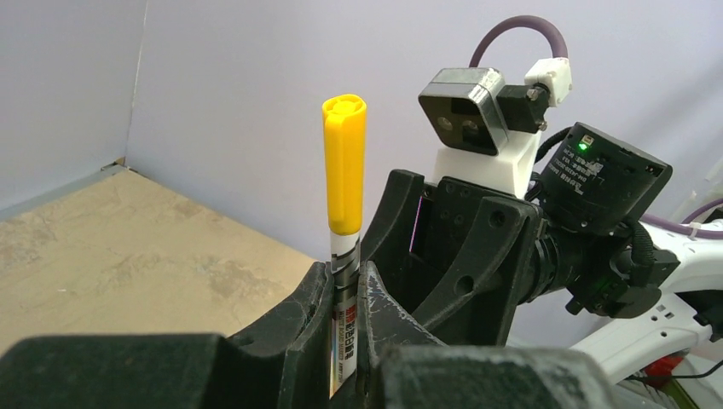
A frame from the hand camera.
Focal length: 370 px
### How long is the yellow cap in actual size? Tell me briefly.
Best guess, 1.7in.

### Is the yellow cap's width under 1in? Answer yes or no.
yes

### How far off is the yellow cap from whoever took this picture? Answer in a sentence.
The depth is 4.2in.

